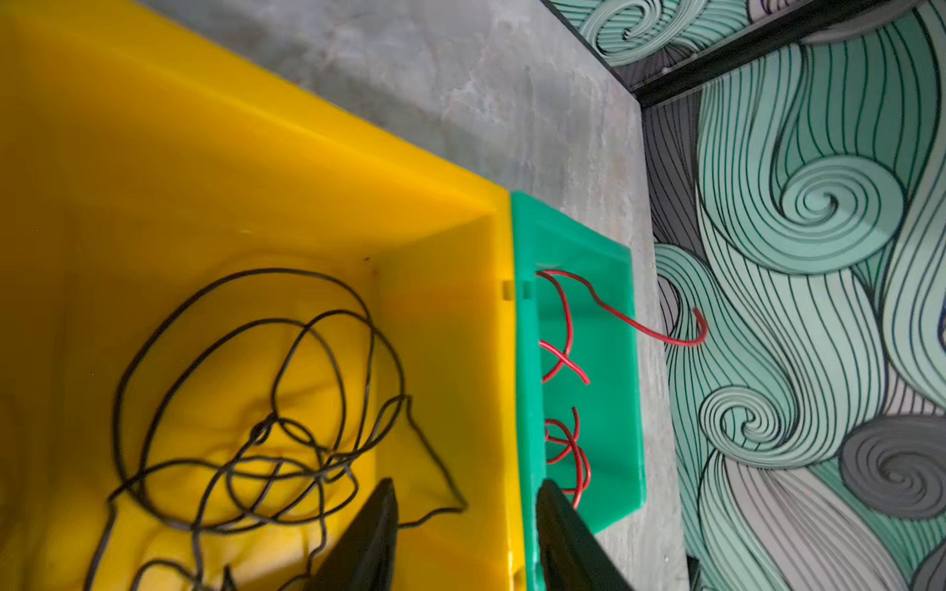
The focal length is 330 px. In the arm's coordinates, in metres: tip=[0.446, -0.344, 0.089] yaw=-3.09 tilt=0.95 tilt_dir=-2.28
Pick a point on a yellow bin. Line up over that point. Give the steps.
Yellow bin: pixel (110, 204)
Spot straight below the gripper: (347, 450)
Offset right in the image ≈ -0.080 m
Offset up in the image ≈ 0.078 m
Image right, in the arm's axes = (cos(yaw), sin(yaw)) = (cos(-3.09), sin(-3.09)) = (-0.999, -0.052)
Image up, in the arm's axes = (-sin(yaw), cos(yaw)) = (0.052, -0.999)
Move = offset right × image right + offset up × image up = -0.080 × (-0.999, -0.052) + 0.078 × (0.052, -0.999) = (0.084, -0.074) m
New position = tip + move = (0.446, -0.344) + (0.084, -0.074) = (0.530, -0.418) m
Length of the move = √(0.084² + (-0.074)²) = 0.112 m
Lined up to begin with (within 0.02 m)? 0.112 ≥ 0.02, so no
